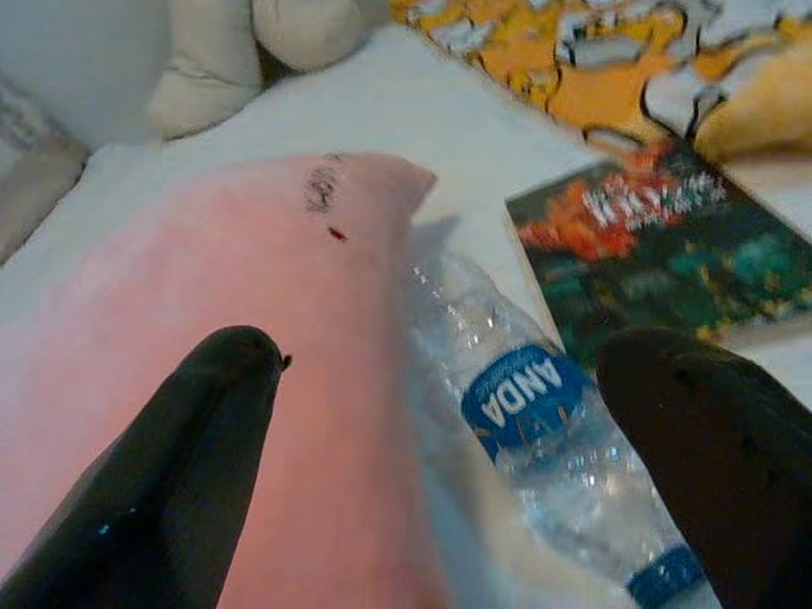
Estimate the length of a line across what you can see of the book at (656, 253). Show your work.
True span: about 13.8 cm
Endpoints: (544, 293), (772, 213)
Span in the image = sqrt((772 - 544)^2 + (293 - 213)^2) = 242 px
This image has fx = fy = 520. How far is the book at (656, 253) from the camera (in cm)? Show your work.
Depth = focal length * true span / span in the image = 520 * 13.8 / 242 = 29.7 cm
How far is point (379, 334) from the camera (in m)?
0.22
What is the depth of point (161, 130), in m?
1.01
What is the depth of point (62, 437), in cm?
17.4
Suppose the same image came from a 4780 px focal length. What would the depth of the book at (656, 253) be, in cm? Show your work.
Depth = focal length * true span / span in the image = 4780 * 13.8 / 242 = 272.6 cm
